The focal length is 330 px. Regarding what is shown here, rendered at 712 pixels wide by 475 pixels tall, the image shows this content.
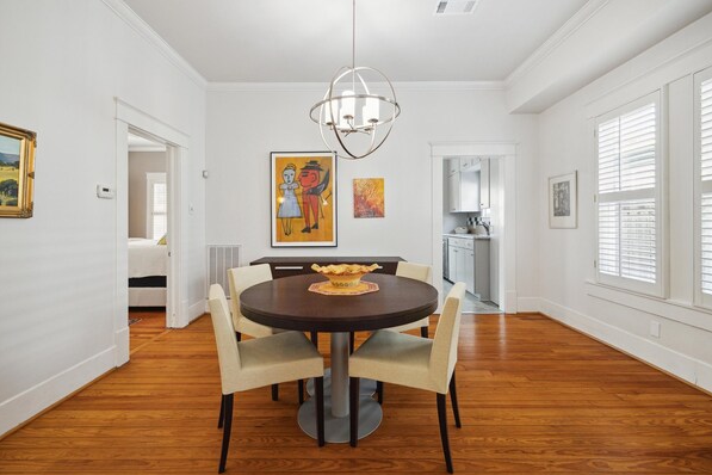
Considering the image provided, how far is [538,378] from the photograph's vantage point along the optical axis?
2.48 meters

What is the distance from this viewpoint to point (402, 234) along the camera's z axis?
4308 mm

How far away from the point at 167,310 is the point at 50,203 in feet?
6.32

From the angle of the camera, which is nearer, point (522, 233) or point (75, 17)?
point (75, 17)

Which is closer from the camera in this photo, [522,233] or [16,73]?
[16,73]

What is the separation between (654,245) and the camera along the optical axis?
2630 mm

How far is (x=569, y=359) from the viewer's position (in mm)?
2816

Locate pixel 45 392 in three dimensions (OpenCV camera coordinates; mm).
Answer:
(-1960, 976, 2101)

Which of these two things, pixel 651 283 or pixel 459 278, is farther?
pixel 459 278

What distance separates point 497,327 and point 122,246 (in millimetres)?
3802

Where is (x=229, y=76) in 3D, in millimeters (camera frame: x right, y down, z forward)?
(-1565, -1992, 4064)

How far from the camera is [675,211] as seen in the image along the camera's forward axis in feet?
8.07

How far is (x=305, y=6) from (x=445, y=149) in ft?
7.66

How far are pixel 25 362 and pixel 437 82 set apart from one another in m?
4.63

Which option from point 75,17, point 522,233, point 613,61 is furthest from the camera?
point 522,233

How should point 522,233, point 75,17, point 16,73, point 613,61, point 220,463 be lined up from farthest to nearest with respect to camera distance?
point 522,233, point 613,61, point 75,17, point 16,73, point 220,463

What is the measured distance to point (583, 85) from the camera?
3361 millimetres

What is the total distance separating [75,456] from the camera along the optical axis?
1704 millimetres

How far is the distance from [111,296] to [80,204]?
77 cm

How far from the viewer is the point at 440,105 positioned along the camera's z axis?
425 centimetres

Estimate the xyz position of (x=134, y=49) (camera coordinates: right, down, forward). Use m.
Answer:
(-1.96, -1.66, 2.91)

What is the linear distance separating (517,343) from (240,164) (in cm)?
385

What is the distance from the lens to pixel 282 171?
4.25 metres
